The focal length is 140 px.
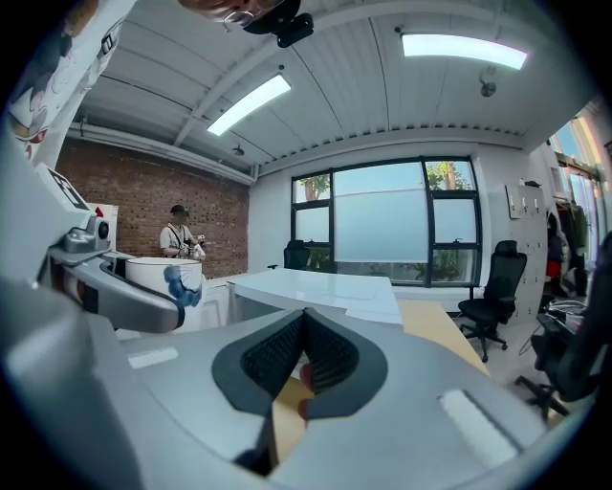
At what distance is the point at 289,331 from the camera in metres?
0.081
